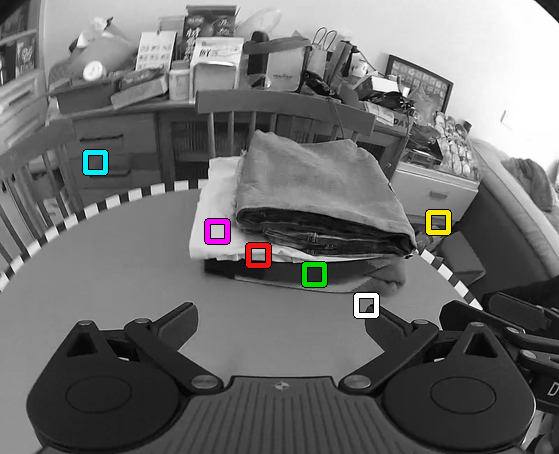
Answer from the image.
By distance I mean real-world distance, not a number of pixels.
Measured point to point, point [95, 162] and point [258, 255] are 84 centimeters apart.
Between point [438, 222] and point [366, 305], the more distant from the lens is point [438, 222].
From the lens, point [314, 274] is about 34 centimeters away.
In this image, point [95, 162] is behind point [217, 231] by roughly 41 centimeters.
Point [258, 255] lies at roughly 31 centimeters from the camera.
